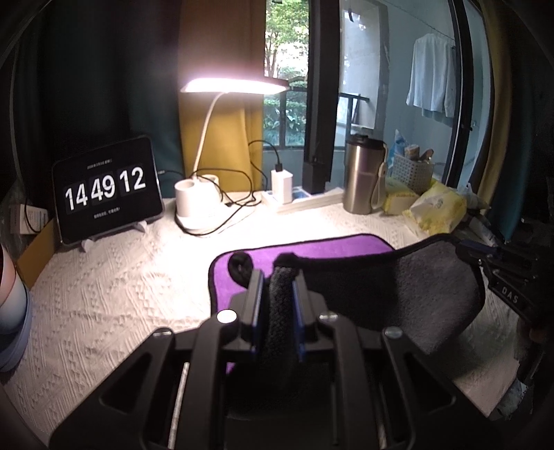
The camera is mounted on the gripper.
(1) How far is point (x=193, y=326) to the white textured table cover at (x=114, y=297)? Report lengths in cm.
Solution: Roughly 13 cm.
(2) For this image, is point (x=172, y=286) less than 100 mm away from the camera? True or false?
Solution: False.
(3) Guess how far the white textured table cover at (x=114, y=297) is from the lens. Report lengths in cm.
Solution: Roughly 22 cm.
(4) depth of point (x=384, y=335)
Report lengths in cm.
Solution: Roughly 7 cm.
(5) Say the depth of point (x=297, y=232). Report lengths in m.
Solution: Roughly 0.38 m.
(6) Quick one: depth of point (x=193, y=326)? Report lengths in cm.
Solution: Roughly 21 cm.
